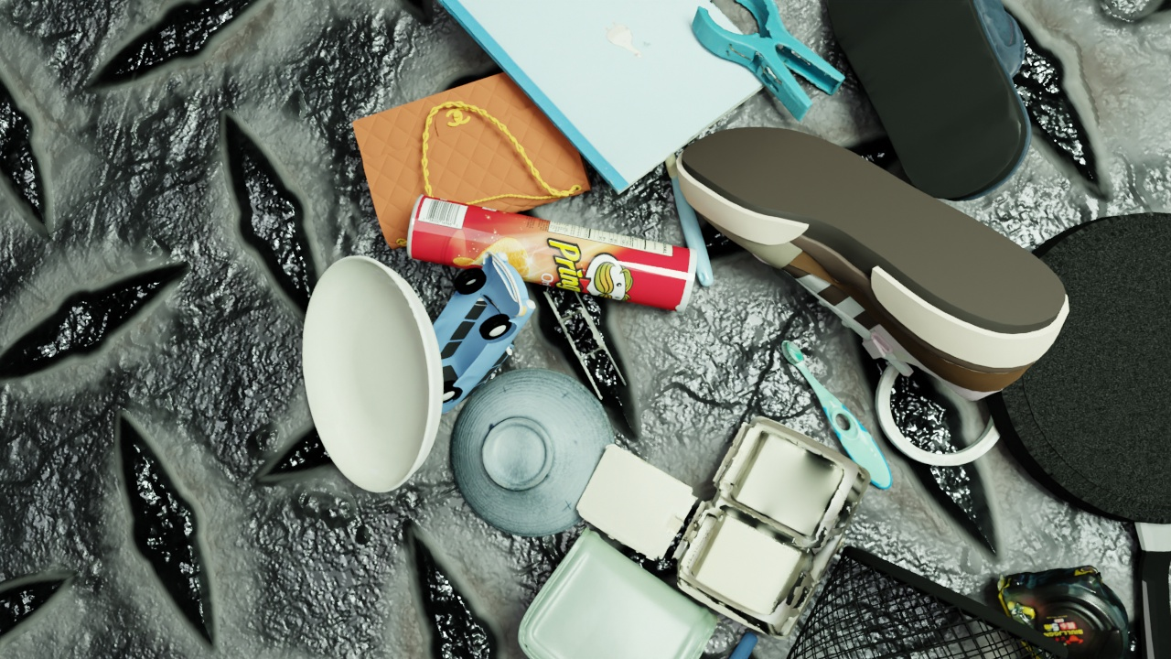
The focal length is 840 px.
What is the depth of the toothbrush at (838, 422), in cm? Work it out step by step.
Edges: (789, 341), (888, 488)
Actual span parallel to the image plane ≈ 13.5 cm
Apparent span = sqrt((888 - 789)^2 + (488 - 341)^2) = 177 px
Depth = focal length * actual span / apparent span = 840 * 13.5 / 177 = 64.1 cm
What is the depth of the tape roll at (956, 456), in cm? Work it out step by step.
Edges: (877, 385), (993, 446)
Actual span parallel to the image plane ≈ 9.9 cm
Apparent span = sqrt((993 - 877)^2 + (446 - 385)^2) = 131 px
Depth = focal length * actual span / apparent span = 840 * 9.9 / 131 = 63.5 cm
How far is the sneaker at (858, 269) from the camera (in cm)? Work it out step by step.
Edges: (680, 155), (1045, 353)
Actual span parallel to the image plane ≈ 30.5 cm
Apparent span = sqrt((1045 - 680)^2 + (353 - 155)^2) = 415 px
Depth = focal length * actual span / apparent span = 840 * 30.5 / 415 = 61.7 cm
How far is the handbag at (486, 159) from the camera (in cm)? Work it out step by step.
Edges: (372, 203), (572, 144)
Actual span parallel to the image plane ≈ 17.0 cm
Apparent span = sqrt((572 - 372)^2 + (203 - 144)^2) = 209 px
Depth = focal length * actual span / apparent span = 840 * 17.0 / 209 = 68.3 cm
